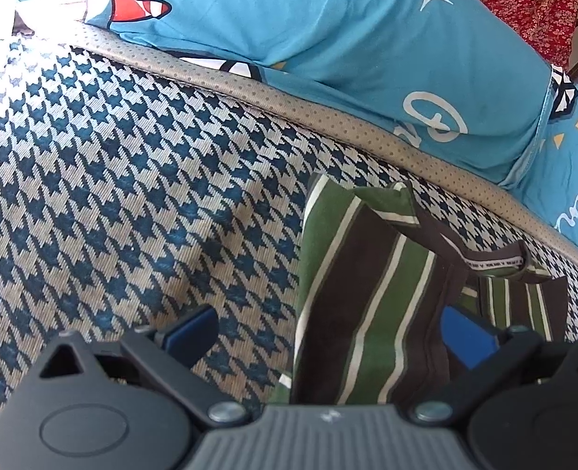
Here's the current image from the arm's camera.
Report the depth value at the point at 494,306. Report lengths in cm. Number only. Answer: 28.1
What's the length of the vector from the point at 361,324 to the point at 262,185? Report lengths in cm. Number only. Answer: 12.3
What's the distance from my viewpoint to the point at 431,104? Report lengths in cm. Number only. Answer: 32.2
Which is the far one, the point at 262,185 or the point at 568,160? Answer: point at 568,160
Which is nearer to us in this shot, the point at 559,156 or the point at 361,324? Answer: point at 361,324
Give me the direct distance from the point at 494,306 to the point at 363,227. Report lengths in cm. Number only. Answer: 15.4
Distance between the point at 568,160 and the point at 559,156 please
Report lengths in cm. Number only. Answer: 2.1
